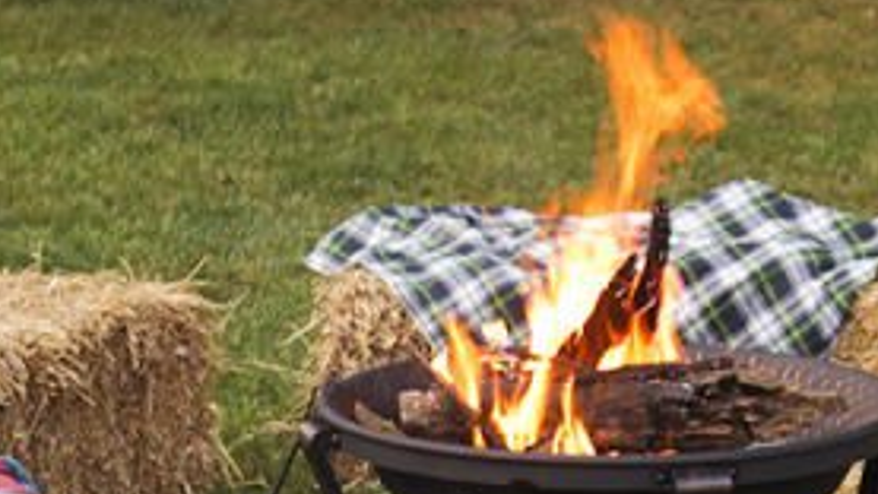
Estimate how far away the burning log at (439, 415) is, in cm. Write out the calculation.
Opposite edges: (397, 417), (470, 417)
Real span ≈ 12.4 cm
Span in the image = 470 - 397 = 73 px
Focal length ≈ 2720 px
Depth = focal length * real span / span in the image = 2720 * 12.4 / 73 = 462.0 cm
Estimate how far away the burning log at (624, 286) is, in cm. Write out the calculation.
Opposite edges: (668, 202), (564, 365)
Real span ≈ 34.5 cm
Span in the image = sqrt((668 - 564)^2 + (365 - 202)^2) = 193 px
Depth = focal length * real span / span in the image = 2720 * 34.5 / 193 = 486.2 cm
